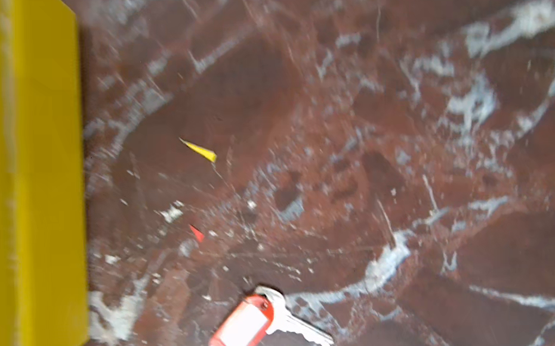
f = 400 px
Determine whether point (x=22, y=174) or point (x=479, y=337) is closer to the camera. Point (x=22, y=174).
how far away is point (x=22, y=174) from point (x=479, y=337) About 263 mm.
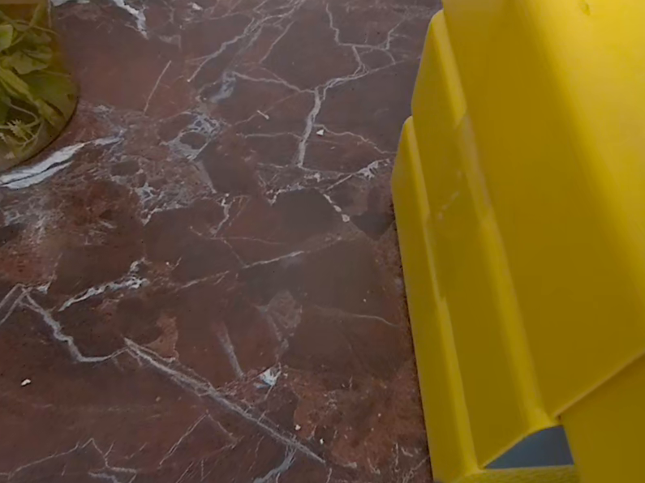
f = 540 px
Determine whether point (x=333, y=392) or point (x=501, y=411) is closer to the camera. Point (x=501, y=411).
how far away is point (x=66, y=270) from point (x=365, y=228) About 203 mm.
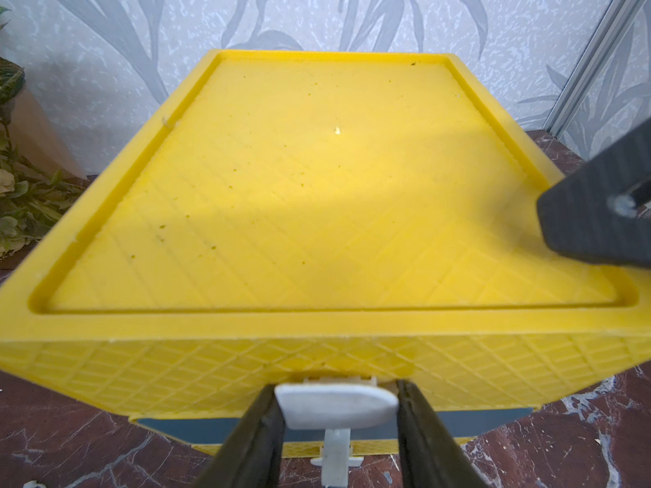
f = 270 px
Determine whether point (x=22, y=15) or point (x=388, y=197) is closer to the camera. Point (x=388, y=197).
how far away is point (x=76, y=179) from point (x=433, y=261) About 492 mm.
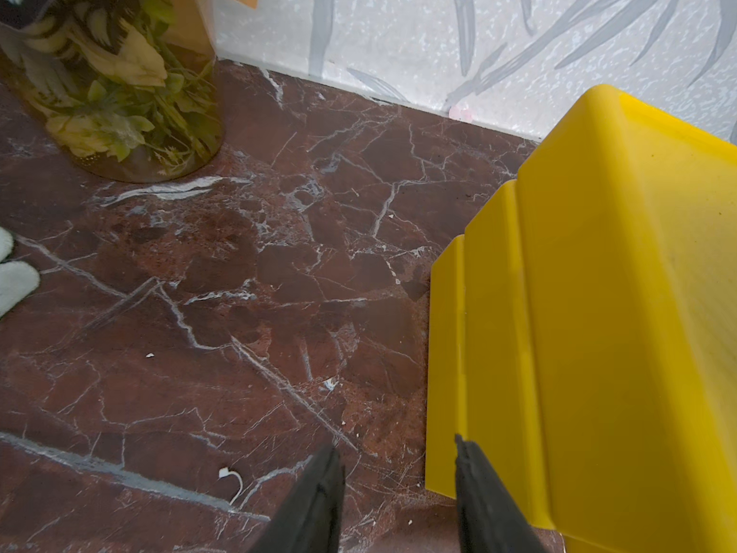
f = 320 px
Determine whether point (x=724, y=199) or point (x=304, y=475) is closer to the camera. Point (x=304, y=475).
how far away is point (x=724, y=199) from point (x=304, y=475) About 244 mm.
